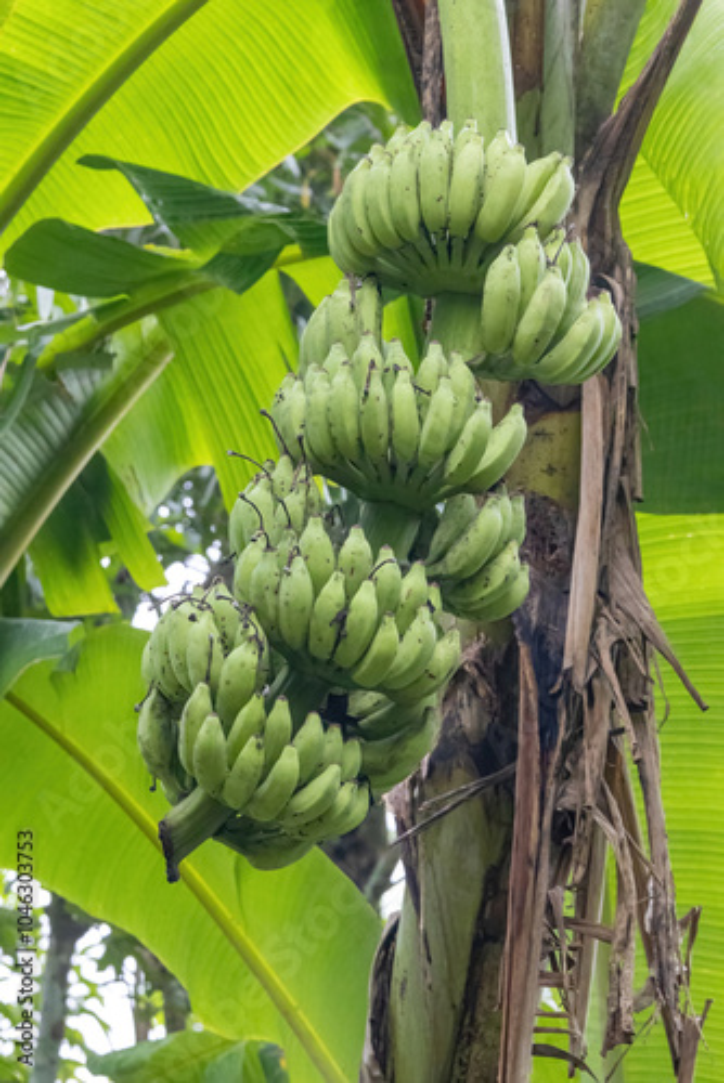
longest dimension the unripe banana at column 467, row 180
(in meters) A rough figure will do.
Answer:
Around 0.1 m
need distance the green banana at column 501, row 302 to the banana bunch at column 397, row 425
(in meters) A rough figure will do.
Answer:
Around 0.2 m
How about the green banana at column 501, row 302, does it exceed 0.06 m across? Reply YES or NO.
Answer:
NO
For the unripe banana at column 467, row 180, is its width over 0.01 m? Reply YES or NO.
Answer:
YES
